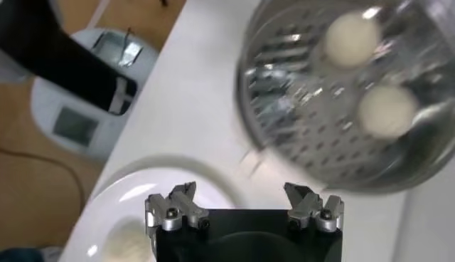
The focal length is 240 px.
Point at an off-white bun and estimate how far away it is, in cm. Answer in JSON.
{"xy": [352, 35], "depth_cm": 32.2}
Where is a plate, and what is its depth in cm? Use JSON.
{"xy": [116, 207], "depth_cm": 42.7}
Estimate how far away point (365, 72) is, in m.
0.357
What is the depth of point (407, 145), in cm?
33.0
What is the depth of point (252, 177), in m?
0.471
